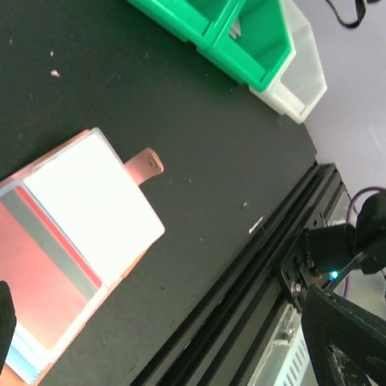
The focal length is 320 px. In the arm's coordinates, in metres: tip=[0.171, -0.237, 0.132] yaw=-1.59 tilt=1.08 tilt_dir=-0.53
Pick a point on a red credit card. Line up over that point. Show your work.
Red credit card: at (10, 265)
Where the gripper would land: (22, 319)
Error right in the image: about -0.012 m
Error up in the image: about 0.028 m
Image right, in the arm's axes = (cos(yaw), sin(yaw)) = (cos(-1.59), sin(-1.59)) = (-0.019, -1.000)
Image up, in the arm's axes = (-sin(yaw), cos(yaw)) = (1.000, -0.019)
Move = error right * image right + error up * image up = -0.012 * (-0.019, -1.000) + 0.028 * (1.000, -0.019) = (0.028, 0.011) m
New position = tip + move = (0.171, -0.237) + (0.028, 0.011) = (0.199, -0.226) m
Length of the move = sqrt(0.028^2 + 0.011^2) = 0.030 m
Lined up to begin with (within 0.02 m)? 0.030 >= 0.02, so no
